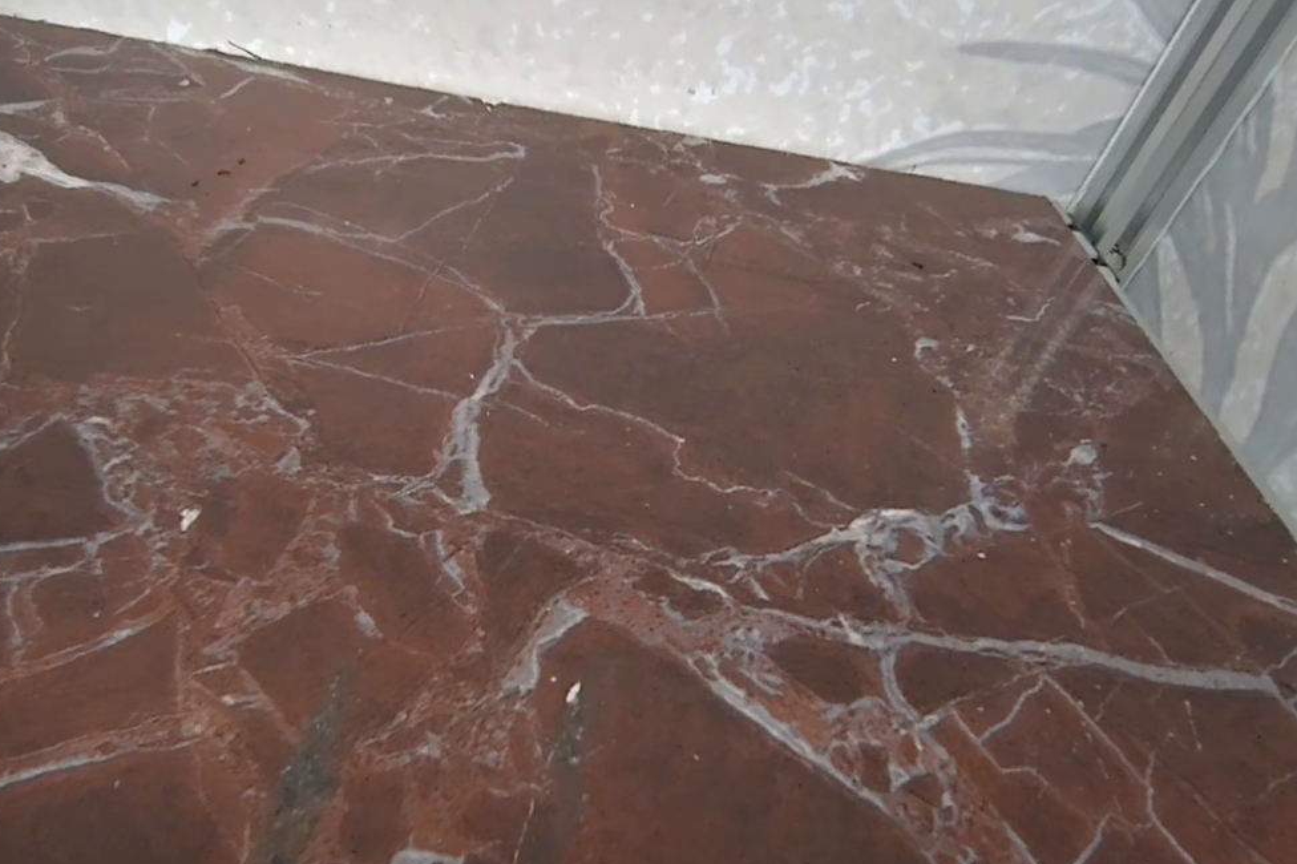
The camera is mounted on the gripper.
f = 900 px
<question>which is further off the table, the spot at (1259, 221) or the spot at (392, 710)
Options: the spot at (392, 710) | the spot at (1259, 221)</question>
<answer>the spot at (1259, 221)</answer>
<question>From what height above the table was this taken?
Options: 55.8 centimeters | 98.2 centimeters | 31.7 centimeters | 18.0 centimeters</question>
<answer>18.0 centimeters</answer>
